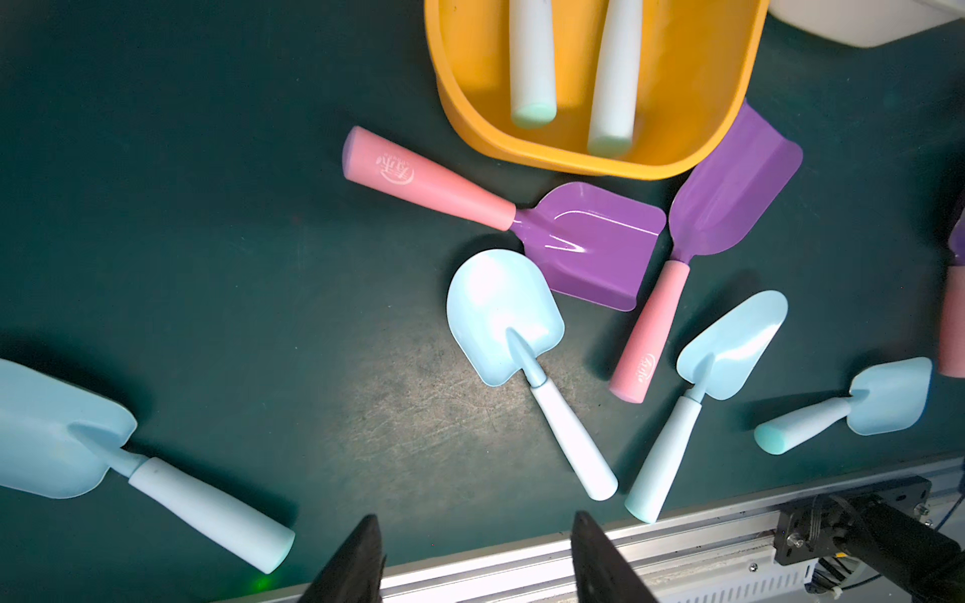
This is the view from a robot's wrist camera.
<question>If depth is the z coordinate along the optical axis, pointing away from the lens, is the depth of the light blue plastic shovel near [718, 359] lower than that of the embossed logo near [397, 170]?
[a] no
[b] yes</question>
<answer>a</answer>
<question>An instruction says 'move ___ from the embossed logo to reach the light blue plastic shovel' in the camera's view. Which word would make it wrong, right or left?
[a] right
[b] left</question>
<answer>b</answer>
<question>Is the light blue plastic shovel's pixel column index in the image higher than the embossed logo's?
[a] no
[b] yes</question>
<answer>b</answer>
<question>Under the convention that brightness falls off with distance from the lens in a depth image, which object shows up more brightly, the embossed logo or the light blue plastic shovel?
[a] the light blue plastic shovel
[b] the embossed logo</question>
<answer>b</answer>
